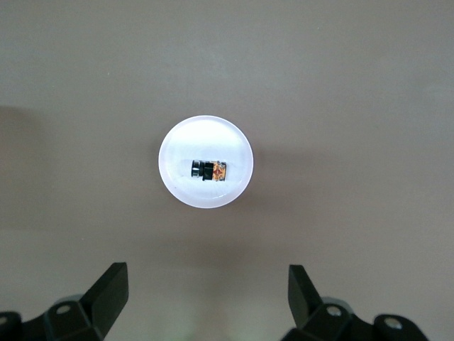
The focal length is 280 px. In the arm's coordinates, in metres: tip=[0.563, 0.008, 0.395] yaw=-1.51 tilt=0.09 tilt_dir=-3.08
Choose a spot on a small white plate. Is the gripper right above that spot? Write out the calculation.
Small white plate: pixel (201, 138)
Spot straight below the gripper: (221, 160)
Gap right in the picture ≈ -0.039 m
Gap up in the picture ≈ 0.045 m
Picture right, in the arm's axes = (cos(yaw), sin(yaw)) = (cos(-1.51), sin(-1.51)) = (0.061, -0.998)
Picture up, in the arm's axes = (-sin(yaw), cos(yaw)) = (0.998, 0.061)
Move = gap right × picture right + gap up × picture up = -0.039 × (0.061, -0.998) + 0.045 × (0.998, 0.061) = (0.043, 0.042) m
Target = tip + move = (0.563, 0.008) + (0.043, 0.042) = (0.606, 0.050) m
Length of the move = √(0.043² + 0.042²) = 0.060 m
Lined up (within 0.02 m)? 0.060 ≥ 0.02, so no
